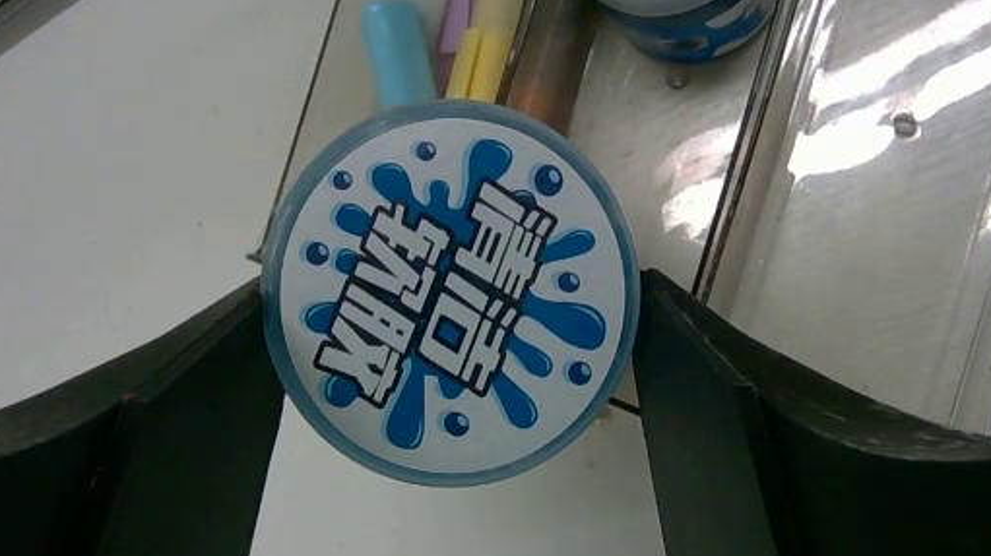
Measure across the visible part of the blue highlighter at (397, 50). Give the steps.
Real span ≈ 2.3 cm
Edge pixels: (368, 56), (427, 45)
Span in the image = sqrt((427 - 368)^2 + (56 - 45)^2) = 60 px
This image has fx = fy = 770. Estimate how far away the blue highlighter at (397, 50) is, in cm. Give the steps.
Distance from the camera = focal length * real span / span in the image = 770 * 2.3 / 60 = 29.5 cm
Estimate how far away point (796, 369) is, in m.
0.10
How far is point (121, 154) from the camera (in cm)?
42.0
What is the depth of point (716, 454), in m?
0.09
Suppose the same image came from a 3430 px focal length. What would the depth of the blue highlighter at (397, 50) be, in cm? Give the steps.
Distance from the camera = focal length * real span / span in the image = 3430 * 2.3 / 60 = 131.5 cm
